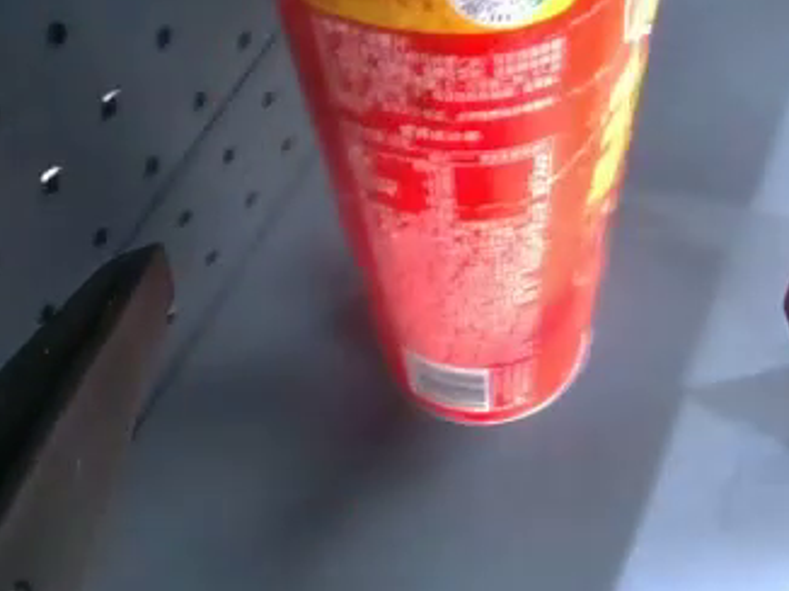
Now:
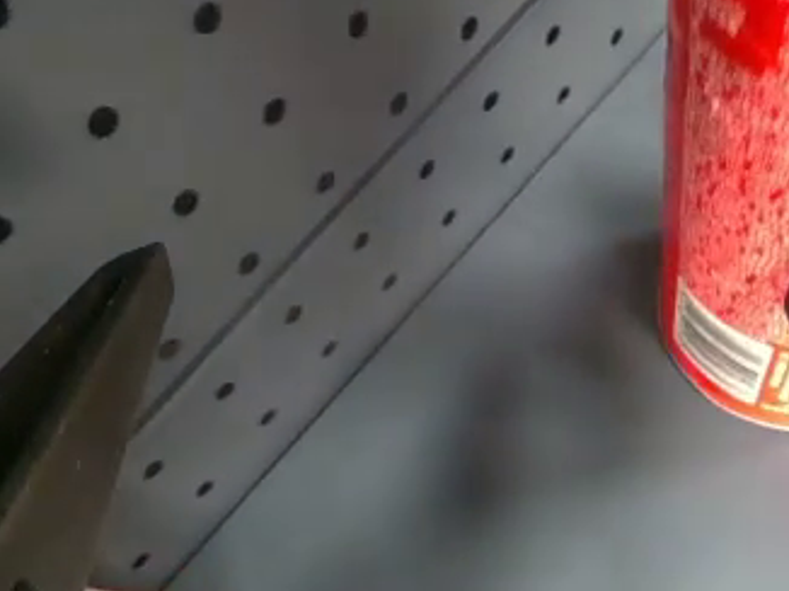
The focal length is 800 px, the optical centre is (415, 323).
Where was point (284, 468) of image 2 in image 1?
hidden
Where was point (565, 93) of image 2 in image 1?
[251, 198]
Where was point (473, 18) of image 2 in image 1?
[154, 157]
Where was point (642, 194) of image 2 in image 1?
[331, 270]
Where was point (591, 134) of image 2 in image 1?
[283, 226]
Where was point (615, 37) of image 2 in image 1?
[286, 145]
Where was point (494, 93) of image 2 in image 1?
[187, 211]
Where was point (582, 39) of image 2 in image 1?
[255, 154]
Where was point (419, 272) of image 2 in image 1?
[154, 369]
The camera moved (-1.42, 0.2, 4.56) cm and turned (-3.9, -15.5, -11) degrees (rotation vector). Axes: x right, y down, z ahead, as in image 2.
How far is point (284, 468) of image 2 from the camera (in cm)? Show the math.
In image 1: hidden, so can't triangulate
Depth by eye ≈ 22.4 cm
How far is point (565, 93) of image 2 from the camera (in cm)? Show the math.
In image 1: (251, 198)
Lens distortion: small
Without the rotation = (251, 198) rotated by (3.9, 15.5, 11) degrees = (500, 135)
Parallax in x = 500 − 565 = -65 px
Pixels from centre = 500 − 415 = 85 px
Depth = (focal length × move right − pixels from centre × move ahead) / parallax = (800 × (-1.42) − 85 × 4.56) / (-65) = (-1136 − 387.6) / (-65) = -1523.6 / (-65) = 23.4 cm
